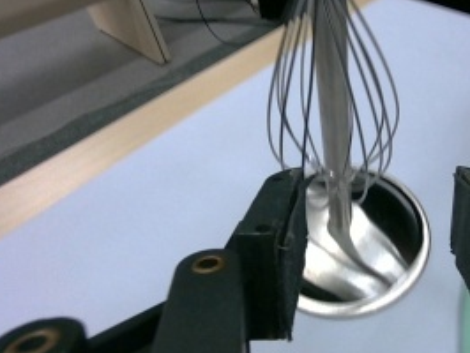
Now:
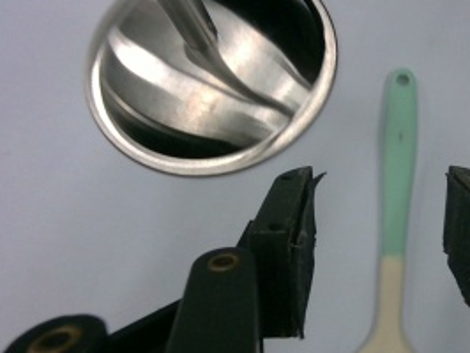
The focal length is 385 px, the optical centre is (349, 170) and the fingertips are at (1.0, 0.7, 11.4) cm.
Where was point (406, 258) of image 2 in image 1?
out of view
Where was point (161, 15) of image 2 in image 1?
[321, 201]
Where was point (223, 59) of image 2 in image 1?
[350, 236]
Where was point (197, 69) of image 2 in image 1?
[329, 241]
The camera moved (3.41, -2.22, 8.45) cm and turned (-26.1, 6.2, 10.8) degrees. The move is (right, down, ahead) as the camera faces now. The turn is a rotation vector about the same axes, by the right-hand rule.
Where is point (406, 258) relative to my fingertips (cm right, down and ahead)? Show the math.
Same point in image 1: out of view, so can't triangulate
Estimated depth: about 19.1 cm
Right of the camera = (x - centre x) * depth / focal length = (406 - 349) * 19.1 / 385 = 2.8 cm
Down from the camera = (y - centre y) * depth / focal length = (258 - 170) * 19.1 / 385 = 4.4 cm
From the fingertips = (right, down, depth) - fingertips = (2.8, 4.4, 19.1) - (1.0, 0.7, 11.4) = (1.8, 3.7, 7.7) cm
Between the fingers? no
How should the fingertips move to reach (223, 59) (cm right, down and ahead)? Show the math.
Same point in image 1: (350, 236)
Lens distortion: small
With the camera's turn undone = (350, 236) rotated by (26.1, -6.2, -10.8) degrees = (303, 60)
Shift in x = 303 - 223 = 80 px
Pixels from centre = 303 - 349 = -46 px
Depth = (focal length * move right - pixels from centre * move ahead) / shift = (385 * 3.41 - (-46) * 8.45) / 80 = (1312.85 - (-388.7)) / 80 = 1701.55 / 80 = 21.3 cm
Right of the camera = (x - centre x) * depth / focal length = (223 - 349) * 21.3 / 385 = -7.0 cm
Down from the camera = (y - centre y) * depth / focal length = (59 - 170) * 21.3 / 385 = -6.1 cm
From the fingertips = (right, down, depth) - fingertips = (-7.0, -6.1, 21.3) - (1.0, 0.7, 11.4) = (-8.0, -6.8, 9.9) cm
Between the fingers? no
